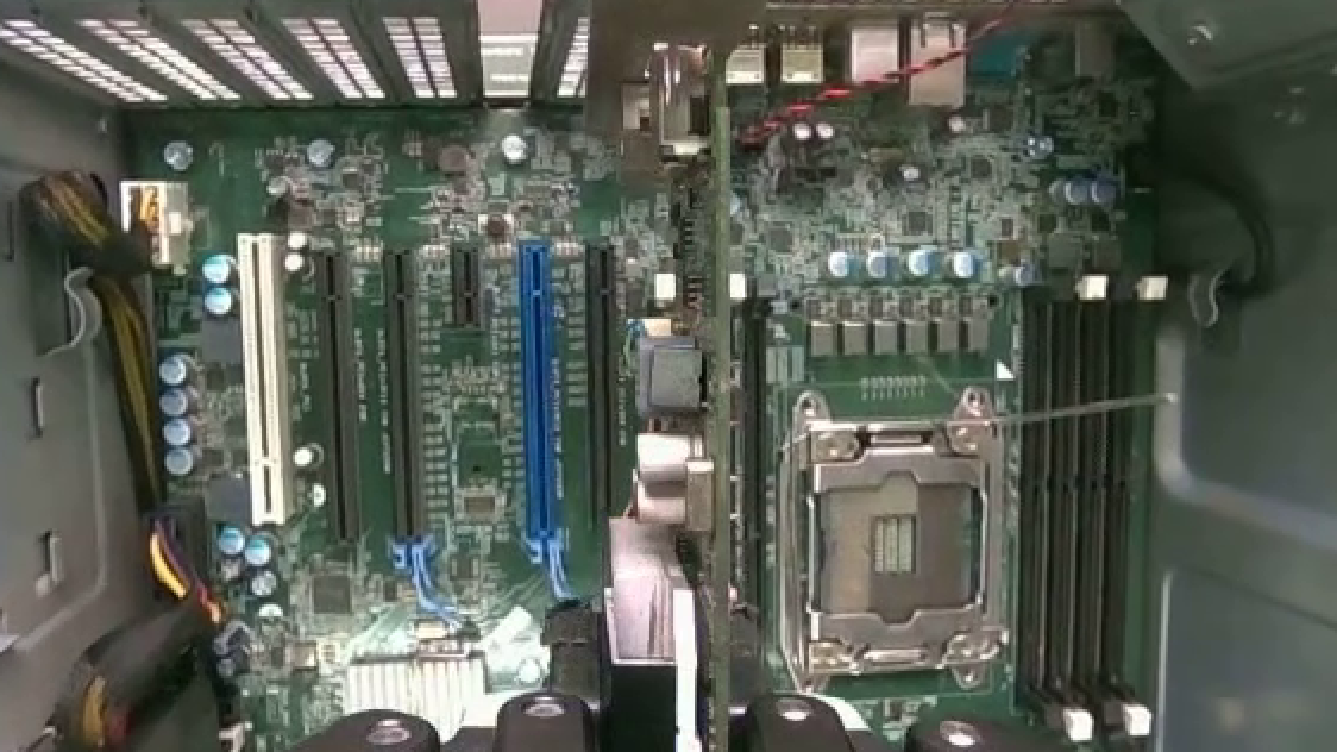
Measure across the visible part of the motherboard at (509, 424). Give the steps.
Physical size ≈ 31.4 cm
Endpoints: (165, 454), (1141, 370)
Apparent size = √((1141 - 165)² + (454 - 370)²) = 980 px
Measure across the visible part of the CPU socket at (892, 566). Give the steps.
Physical size ≈ 8.3 cm
Endpoints: (892, 422), (892, 672)
Apparent size = 672 - 422 = 250 px
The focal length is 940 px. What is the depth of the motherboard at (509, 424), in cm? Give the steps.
Depth = focal length × physical size / apparent size = 940 × 31.4 / 980 = 30.1 cm
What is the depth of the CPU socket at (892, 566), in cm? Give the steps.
Depth = focal length × physical size / apparent size = 940 × 8.3 / 250 = 31.2 cm
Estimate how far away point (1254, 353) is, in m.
0.274
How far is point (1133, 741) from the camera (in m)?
0.311
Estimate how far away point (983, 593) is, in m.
0.311
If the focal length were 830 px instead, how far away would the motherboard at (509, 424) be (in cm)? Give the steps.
Depth = focal length × physical size / apparent size = 830 × 31.4 / 980 = 26.6 cm
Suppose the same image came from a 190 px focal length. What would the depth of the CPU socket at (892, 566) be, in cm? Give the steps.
Depth = focal length × physical size / apparent size = 190 × 8.3 / 250 = 6.3 cm
